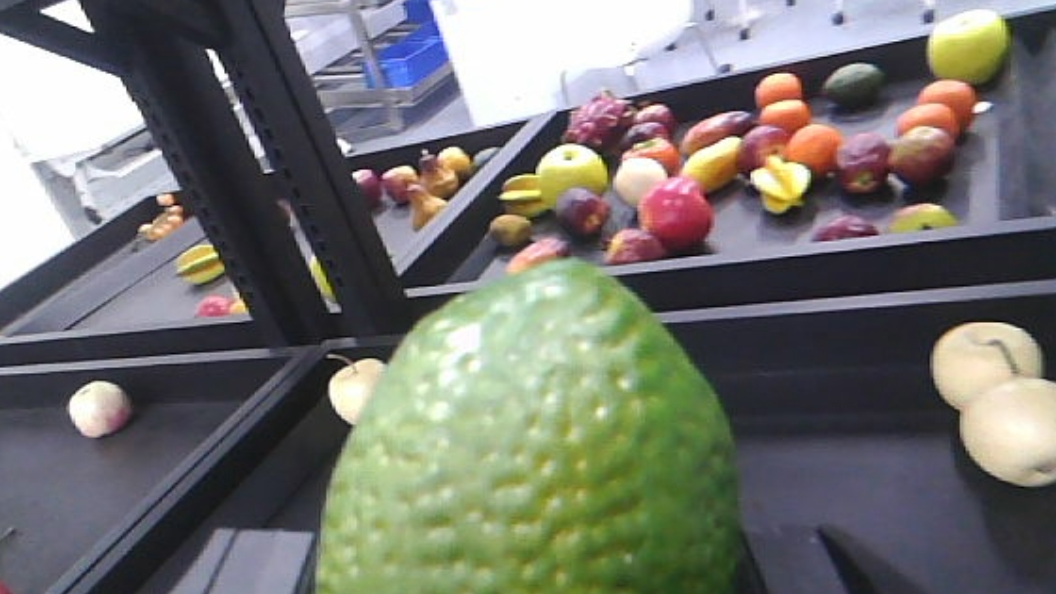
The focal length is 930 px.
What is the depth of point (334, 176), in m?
1.129
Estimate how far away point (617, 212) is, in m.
1.452
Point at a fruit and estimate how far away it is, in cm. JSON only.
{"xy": [527, 549], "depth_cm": 10.2}
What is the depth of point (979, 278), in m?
0.932
